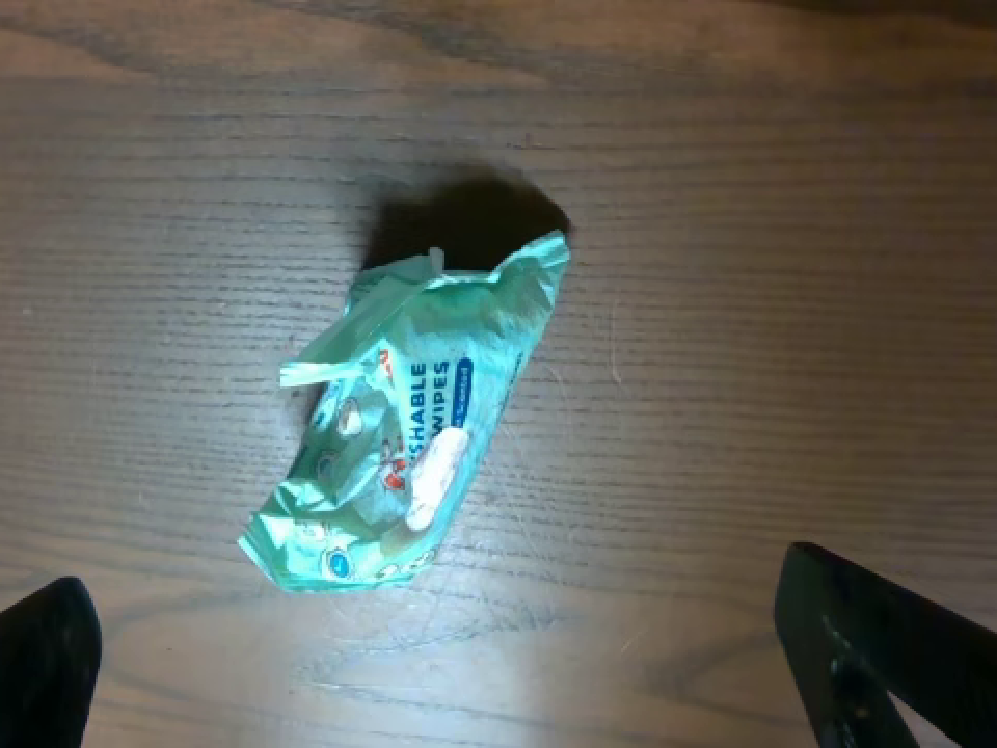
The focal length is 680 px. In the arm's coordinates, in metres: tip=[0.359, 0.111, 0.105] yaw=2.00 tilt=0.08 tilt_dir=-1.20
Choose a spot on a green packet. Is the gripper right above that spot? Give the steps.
Green packet: pixel (418, 356)
Where the gripper would land: (440, 397)
Error right in the image ≈ -0.005 m
Error up in the image ≈ 0.010 m
Image right, in the arm's axes = (cos(yaw), sin(yaw)) = (cos(2.00), sin(2.00)) = (-0.416, 0.909)
Image up, in the arm's axes = (-sin(yaw), cos(yaw)) = (-0.909, -0.416)
Move = error right × image right + error up × image up = -0.005 × (-0.416, 0.909) + 0.010 × (-0.909, -0.416) = (-0.007, -0.009) m
New position = tip + move = (0.359, 0.111) + (-0.007, -0.009) = (0.352, 0.102) m
Distance to move = √((-0.007)² + (-0.009)²) = 0.011 m
Lined up (within 0.02 m)? 0.011 < 0.02, so yes
